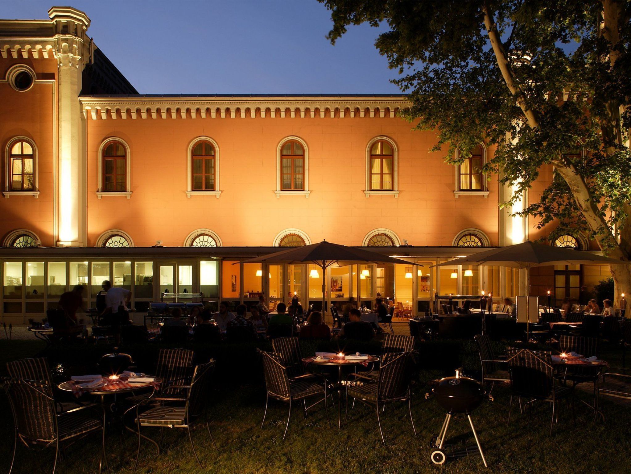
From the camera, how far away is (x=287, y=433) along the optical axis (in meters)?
6.18

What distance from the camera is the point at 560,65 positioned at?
12.8 metres

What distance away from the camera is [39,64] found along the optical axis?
1970 centimetres

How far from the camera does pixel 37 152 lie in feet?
64.4

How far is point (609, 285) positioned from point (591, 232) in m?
5.62

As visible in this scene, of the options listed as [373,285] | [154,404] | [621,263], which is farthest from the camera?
[373,285]

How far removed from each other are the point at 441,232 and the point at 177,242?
10472 mm

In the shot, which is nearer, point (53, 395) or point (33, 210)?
point (53, 395)

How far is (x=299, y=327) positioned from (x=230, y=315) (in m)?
2.65

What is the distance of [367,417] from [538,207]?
10.6 metres

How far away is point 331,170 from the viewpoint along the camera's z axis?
65.1 feet

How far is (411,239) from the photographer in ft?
64.6

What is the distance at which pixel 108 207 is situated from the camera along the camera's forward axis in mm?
19844

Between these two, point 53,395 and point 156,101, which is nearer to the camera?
point 53,395

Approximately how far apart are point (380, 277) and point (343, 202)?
330 cm

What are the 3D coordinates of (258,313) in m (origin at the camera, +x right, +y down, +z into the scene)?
(-1.42, 1.92, 12.41)

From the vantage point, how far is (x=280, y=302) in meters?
18.8

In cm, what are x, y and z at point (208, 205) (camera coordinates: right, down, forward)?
(-427, -125, 1981)

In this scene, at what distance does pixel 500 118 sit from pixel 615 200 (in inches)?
150

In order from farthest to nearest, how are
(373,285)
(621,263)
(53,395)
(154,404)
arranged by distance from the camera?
1. (373,285)
2. (621,263)
3. (154,404)
4. (53,395)

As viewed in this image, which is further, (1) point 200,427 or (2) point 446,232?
(2) point 446,232

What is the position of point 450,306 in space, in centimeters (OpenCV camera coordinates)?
(447, 230, 1645)

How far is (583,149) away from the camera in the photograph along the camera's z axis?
16453 millimetres
